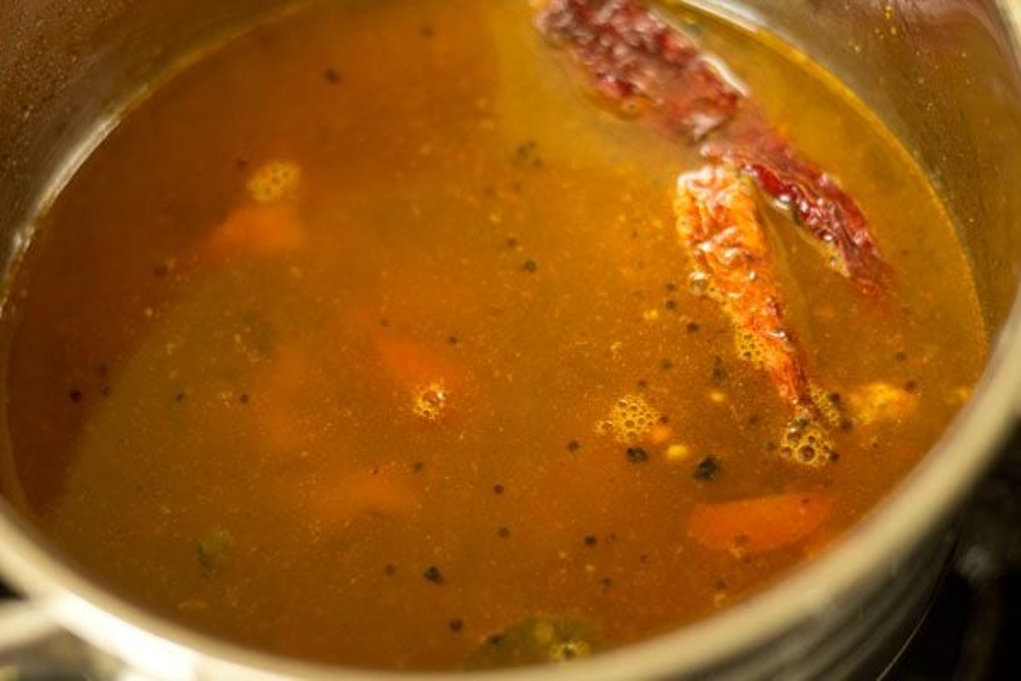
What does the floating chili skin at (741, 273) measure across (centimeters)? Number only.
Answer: 1.4
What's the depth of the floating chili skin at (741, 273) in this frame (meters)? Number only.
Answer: 0.426
